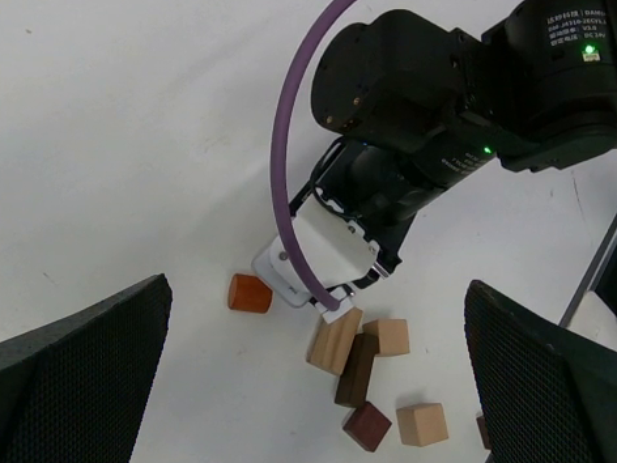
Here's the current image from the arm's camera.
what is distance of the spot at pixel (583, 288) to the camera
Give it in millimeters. roughly 584 millimetres
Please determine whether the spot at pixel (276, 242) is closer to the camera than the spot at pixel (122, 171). yes
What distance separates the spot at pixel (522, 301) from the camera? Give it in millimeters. roughly 542 millimetres
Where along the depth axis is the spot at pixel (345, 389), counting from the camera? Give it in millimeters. roughly 424 millimetres
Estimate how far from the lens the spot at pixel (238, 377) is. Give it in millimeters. roughly 411 millimetres
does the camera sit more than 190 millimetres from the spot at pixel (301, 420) yes
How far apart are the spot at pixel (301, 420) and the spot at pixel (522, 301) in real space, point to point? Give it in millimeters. roughly 278 millimetres
